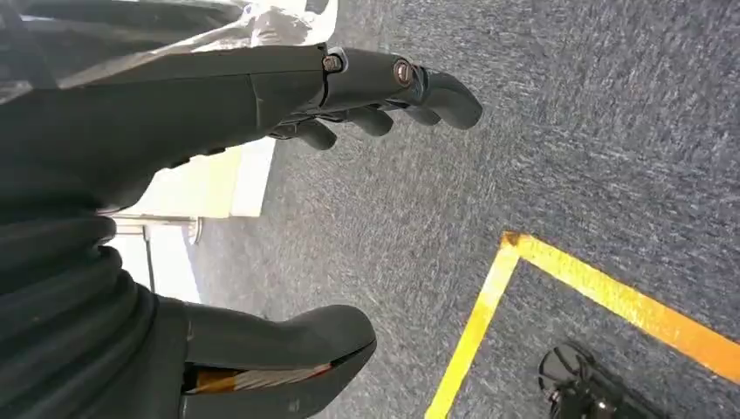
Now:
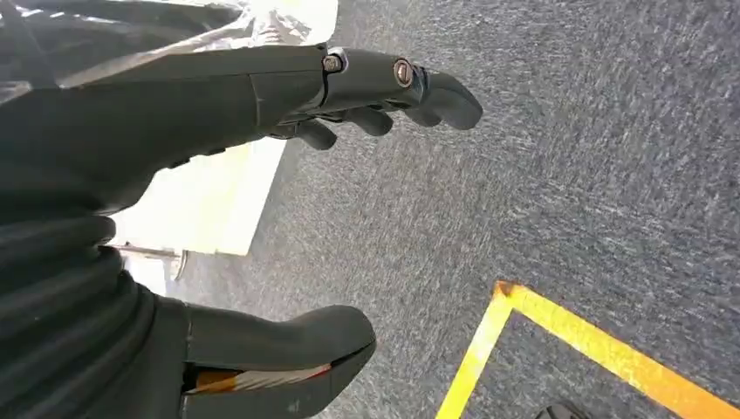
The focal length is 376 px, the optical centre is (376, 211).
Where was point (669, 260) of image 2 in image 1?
[674, 203]
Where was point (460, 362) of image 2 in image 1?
[471, 309]
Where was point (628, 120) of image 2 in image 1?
[635, 57]
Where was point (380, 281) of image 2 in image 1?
[389, 236]
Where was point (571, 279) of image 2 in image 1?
[576, 226]
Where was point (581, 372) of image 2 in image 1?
[586, 314]
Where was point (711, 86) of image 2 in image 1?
[726, 13]
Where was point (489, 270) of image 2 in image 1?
[496, 220]
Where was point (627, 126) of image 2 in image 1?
[634, 64]
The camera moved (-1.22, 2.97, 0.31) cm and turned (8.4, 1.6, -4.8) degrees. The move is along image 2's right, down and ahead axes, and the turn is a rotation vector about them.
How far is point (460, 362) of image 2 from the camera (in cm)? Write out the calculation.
Same point in image 1: (471, 309)
Lens distortion: small
With the camera's turn undone = (471, 309) rotated by (-8.4, -1.6, 4.8) degrees = (453, 377)
Shift in y = 377 - 362 = 15 px
Pixels from centre = 377 - 211 = 166 px
Depth = (focal length * move down - pixels from centre * move ahead) / shift = (376 * 2.97 - 166 * 0.31) / 15 = (1116.72 - 51.46) / 15 = 1065.26 / 15 = 71.0 cm
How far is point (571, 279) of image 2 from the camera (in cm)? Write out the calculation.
Same point in image 1: (576, 226)
Lens distortion: small
With the camera's turn undone = (576, 226) rotated by (-8.4, -1.6, 4.8) degrees = (562, 298)
Shift in y = 298 - 279 = 19 px
Pixels from centre = 298 - 211 = 87 px
Depth = (focal length * move down - pixels from centre * move ahead) / shift = (376 * 2.97 - 87 * 0.31) / 19 = (1116.72 - 26.97) / 19 = 1089.75 / 19 = 57.4 cm
